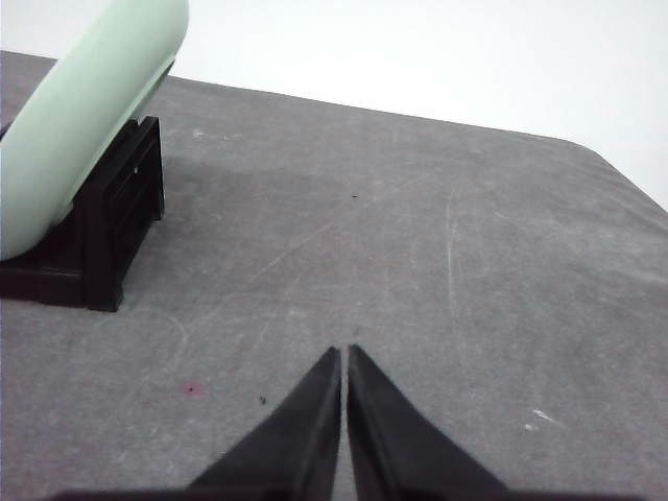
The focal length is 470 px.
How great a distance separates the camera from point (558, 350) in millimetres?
317

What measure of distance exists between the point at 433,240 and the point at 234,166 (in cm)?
20.7

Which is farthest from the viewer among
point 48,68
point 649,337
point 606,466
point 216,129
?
point 48,68

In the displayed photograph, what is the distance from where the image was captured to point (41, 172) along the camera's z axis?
7.88 inches

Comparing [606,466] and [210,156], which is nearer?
[606,466]

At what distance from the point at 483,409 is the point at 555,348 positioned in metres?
0.09

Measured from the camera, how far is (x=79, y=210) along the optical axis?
0.24 metres

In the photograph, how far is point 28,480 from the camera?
194mm

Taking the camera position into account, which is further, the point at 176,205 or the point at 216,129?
the point at 216,129

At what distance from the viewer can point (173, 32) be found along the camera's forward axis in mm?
239

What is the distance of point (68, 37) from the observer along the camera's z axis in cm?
63.4

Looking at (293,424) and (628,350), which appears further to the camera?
(628,350)

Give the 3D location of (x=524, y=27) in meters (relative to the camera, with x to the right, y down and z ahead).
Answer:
(0.243, -0.297, 0.636)

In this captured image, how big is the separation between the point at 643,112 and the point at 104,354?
0.77 m

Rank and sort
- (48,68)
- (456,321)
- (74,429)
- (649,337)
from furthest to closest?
1. (48,68)
2. (649,337)
3. (456,321)
4. (74,429)

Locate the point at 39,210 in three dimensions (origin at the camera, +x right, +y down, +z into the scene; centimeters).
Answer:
(-13.8, -1.8, 21.5)

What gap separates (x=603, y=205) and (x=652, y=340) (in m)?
0.24

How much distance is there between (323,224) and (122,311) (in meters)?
0.17

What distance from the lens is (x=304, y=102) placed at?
672mm

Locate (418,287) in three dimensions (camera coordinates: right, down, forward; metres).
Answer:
(0.056, 0.029, 0.350)

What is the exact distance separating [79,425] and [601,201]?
1.808 feet

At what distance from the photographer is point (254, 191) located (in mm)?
431

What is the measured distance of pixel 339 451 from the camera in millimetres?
228
